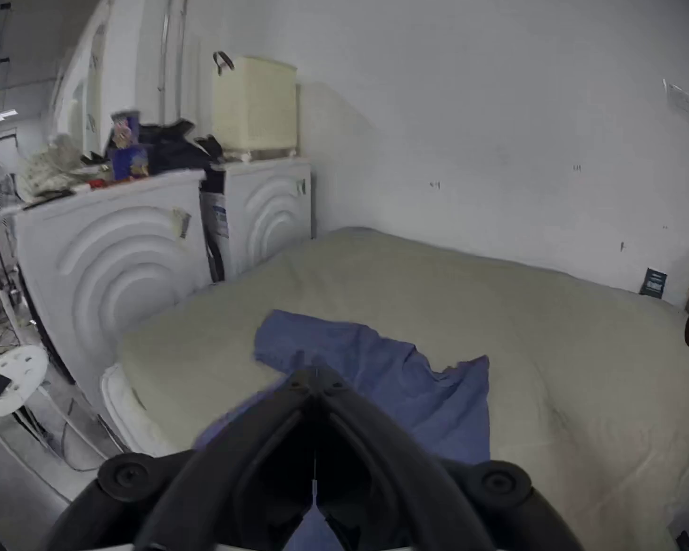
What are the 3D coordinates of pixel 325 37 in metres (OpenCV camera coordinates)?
(-0.066, -1.232, 1.019)

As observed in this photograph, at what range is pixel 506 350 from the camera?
53.0 cm

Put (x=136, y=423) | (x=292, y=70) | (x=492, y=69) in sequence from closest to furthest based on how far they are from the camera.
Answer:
(x=136, y=423) < (x=492, y=69) < (x=292, y=70)

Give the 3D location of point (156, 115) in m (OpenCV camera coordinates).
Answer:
(-1.071, -0.918, 1.097)

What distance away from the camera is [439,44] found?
33.04 inches

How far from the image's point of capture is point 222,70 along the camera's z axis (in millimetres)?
870

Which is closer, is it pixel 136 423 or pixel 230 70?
pixel 136 423

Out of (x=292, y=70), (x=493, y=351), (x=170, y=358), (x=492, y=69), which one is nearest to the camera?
(x=170, y=358)

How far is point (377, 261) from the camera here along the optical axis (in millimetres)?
948

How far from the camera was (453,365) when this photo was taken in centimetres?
49.4

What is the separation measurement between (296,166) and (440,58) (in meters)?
0.836

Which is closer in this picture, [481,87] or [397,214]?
[481,87]

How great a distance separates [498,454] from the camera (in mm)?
313

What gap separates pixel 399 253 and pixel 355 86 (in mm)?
843

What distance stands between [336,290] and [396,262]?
12.18 inches

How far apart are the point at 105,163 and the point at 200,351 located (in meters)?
0.576

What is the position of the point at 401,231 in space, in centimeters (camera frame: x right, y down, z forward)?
(28.1, -21.2, 128.4)

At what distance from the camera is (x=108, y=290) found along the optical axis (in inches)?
19.54

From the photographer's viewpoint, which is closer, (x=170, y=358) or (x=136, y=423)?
(x=136, y=423)

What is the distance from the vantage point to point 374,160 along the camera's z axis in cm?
120.8

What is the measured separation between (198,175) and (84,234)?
383 millimetres

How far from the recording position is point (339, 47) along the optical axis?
1.022 meters

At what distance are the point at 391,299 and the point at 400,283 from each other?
10.9 cm
